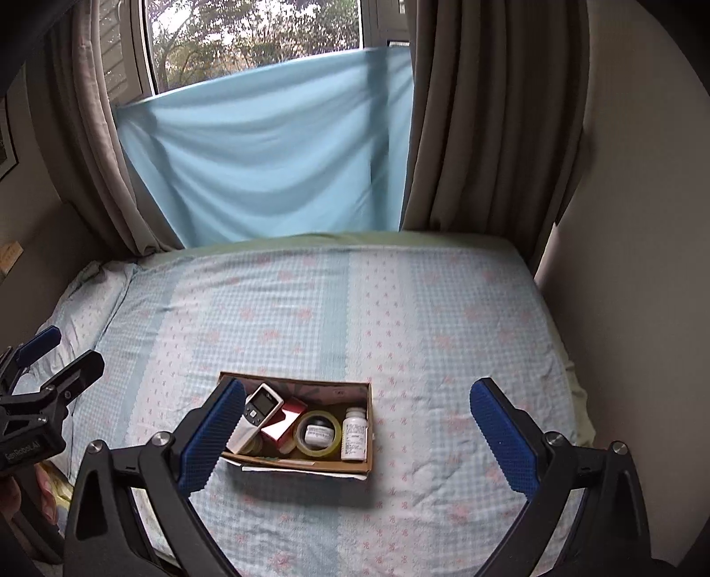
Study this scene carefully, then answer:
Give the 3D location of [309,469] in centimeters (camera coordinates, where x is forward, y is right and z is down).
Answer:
(36.9, -7.0, 27.0)

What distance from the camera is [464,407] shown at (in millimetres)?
518

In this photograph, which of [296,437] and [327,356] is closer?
[296,437]

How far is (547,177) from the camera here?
24.15 inches

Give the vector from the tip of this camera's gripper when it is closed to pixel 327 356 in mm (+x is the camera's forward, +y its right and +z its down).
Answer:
(496, -62, 97)

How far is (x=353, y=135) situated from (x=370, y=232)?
0.344 metres

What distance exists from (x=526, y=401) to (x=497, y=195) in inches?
24.57

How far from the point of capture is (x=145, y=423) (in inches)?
19.80

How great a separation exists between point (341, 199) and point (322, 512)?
97.1cm

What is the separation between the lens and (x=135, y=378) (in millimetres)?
584

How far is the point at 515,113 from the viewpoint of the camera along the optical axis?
50.3 cm

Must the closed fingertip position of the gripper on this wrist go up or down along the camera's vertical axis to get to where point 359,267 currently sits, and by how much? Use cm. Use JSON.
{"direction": "up", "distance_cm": 12.8}

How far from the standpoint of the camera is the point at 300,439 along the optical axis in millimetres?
466

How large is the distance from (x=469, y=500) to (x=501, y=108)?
0.893 meters

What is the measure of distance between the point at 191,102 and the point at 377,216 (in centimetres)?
84.0

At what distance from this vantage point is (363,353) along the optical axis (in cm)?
62.5

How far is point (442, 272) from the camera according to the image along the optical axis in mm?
763

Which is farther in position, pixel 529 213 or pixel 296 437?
pixel 529 213

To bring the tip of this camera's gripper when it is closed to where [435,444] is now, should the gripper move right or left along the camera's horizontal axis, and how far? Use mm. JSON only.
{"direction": "right", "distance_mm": 163}

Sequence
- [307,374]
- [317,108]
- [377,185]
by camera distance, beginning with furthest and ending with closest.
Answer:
[377,185] → [317,108] → [307,374]

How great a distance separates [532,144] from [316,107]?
0.675 meters

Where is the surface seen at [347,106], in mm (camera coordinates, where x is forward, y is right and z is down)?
(718, -19, -613)

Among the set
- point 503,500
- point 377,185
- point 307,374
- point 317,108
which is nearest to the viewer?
point 503,500

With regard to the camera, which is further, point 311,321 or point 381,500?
point 311,321

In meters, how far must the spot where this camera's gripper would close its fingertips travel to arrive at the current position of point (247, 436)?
0.440

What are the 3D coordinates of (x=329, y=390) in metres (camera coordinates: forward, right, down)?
(0.504, -0.047, 0.176)

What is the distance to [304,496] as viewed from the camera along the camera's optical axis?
426mm
